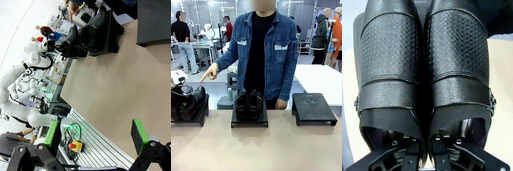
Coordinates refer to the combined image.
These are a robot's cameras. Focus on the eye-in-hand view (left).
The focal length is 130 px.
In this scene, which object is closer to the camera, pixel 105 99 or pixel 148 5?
pixel 148 5

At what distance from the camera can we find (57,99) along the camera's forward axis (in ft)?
6.59

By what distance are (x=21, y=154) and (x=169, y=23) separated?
0.46m

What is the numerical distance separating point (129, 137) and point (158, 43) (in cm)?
35.3

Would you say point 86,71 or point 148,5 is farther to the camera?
point 86,71

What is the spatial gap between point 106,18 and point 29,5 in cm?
311.3

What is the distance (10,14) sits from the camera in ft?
8.37

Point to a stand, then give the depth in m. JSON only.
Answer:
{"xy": [164, 21], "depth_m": 0.323}

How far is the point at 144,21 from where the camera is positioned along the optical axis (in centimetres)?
40.4

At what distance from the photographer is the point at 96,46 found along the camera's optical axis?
2.264 feet

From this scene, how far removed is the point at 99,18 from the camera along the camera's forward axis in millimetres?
637

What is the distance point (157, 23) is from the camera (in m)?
0.35

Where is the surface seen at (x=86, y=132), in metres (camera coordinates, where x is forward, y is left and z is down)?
(0.904, -0.002, 0.343)

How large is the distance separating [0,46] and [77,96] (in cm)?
286.9

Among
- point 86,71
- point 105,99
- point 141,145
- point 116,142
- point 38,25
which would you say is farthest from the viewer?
point 38,25

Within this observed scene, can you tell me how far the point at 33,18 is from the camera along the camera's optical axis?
2.82 metres

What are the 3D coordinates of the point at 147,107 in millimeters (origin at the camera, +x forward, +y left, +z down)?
(383, -204, 71)

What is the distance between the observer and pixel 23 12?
8.780 ft
